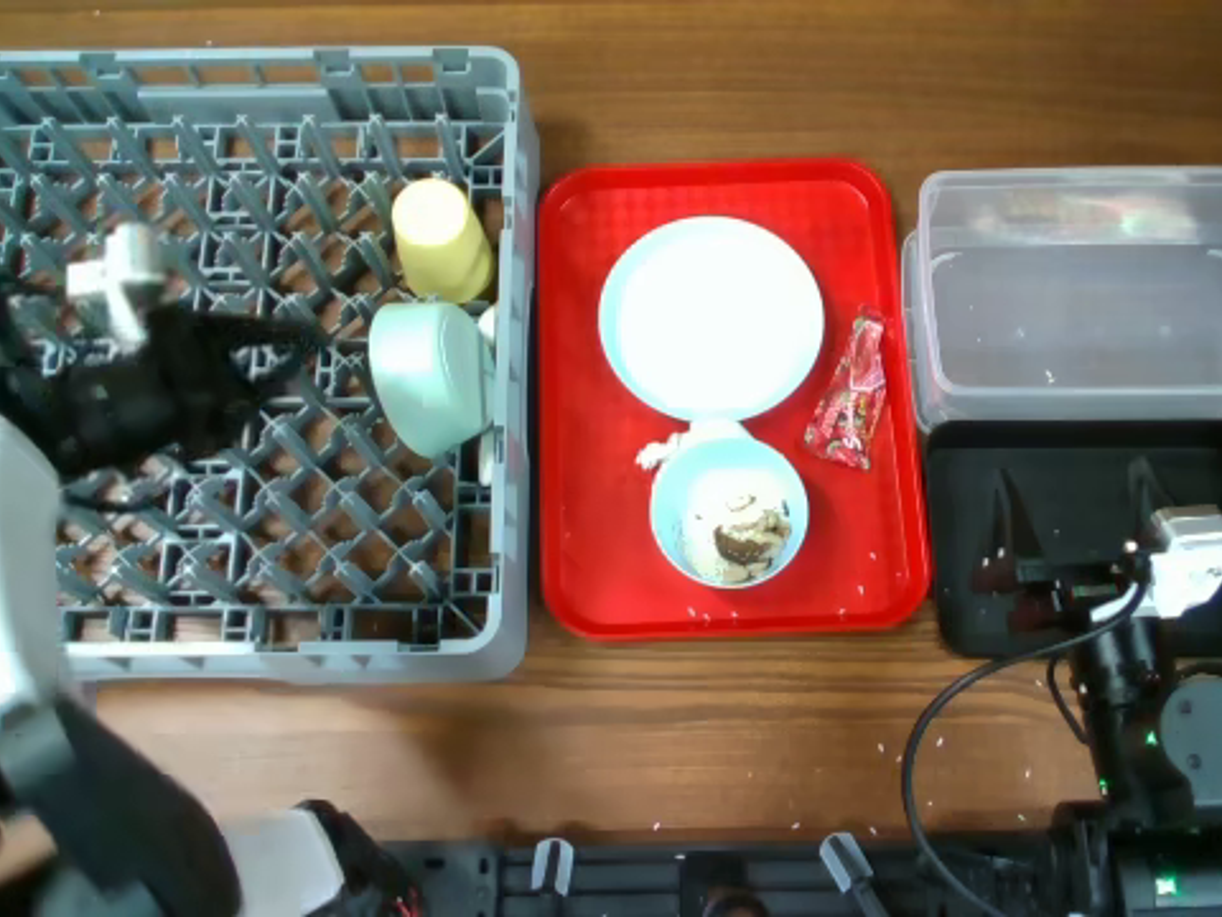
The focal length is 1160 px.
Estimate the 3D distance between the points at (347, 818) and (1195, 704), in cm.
49.5
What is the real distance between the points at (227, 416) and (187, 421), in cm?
2.5
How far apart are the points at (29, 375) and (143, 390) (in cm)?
8.3
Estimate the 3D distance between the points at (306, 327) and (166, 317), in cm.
9.8
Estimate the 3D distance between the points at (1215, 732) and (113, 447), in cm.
60.4
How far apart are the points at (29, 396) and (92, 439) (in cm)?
8.0
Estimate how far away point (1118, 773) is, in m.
0.662
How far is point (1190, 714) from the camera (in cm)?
59.3
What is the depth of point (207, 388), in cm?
64.3
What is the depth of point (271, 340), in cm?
72.0
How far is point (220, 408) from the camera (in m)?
0.645
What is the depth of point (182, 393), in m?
0.659
